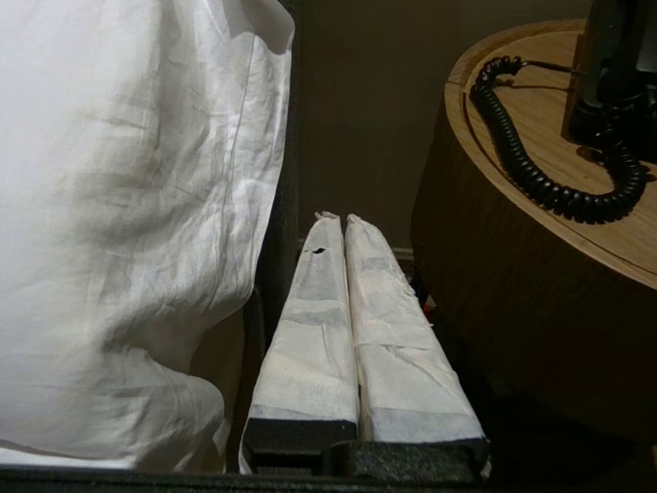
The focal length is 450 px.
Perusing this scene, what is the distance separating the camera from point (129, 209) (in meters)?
0.227

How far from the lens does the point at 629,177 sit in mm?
307

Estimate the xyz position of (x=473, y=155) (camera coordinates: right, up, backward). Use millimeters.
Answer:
(103, 65, -324)

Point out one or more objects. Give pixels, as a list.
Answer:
- cord [546,185]

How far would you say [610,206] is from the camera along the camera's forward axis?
291mm

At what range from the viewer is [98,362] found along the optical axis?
193 mm

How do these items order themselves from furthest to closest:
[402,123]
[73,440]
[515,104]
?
[402,123]
[515,104]
[73,440]

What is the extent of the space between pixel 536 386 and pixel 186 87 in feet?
1.132

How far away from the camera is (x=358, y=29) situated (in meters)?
0.603

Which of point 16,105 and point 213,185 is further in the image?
point 213,185

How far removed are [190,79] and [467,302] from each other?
0.895 ft

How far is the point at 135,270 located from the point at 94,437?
0.263ft

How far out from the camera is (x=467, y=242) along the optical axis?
0.348 meters

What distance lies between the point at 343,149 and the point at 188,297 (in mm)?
549

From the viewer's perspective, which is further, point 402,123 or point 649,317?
point 402,123

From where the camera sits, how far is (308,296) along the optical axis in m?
0.099

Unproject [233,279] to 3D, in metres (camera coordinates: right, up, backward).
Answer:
(-0.061, -0.021, -0.287)

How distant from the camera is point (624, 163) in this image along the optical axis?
12.48 inches
